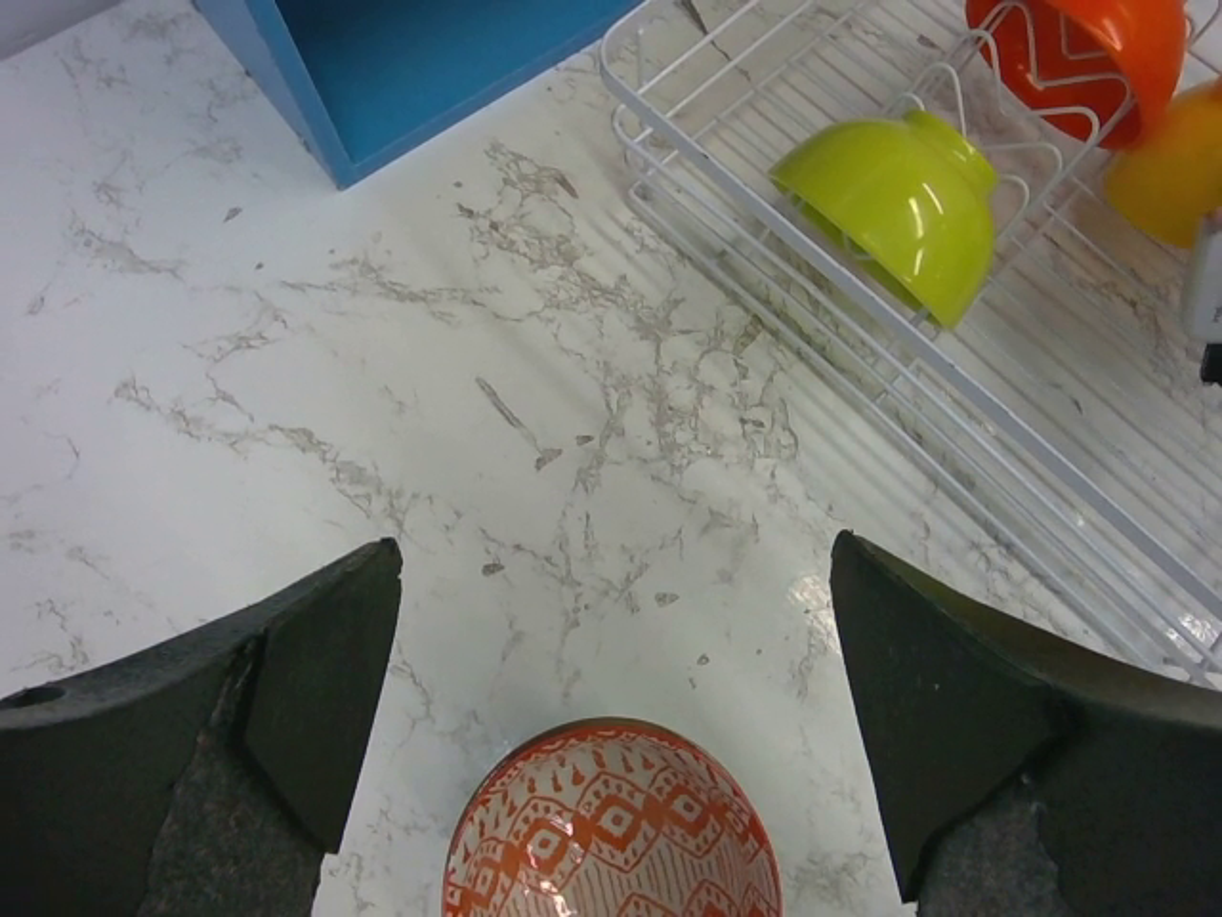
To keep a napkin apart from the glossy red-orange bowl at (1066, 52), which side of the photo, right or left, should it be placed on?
left
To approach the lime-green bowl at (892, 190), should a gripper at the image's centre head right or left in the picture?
right
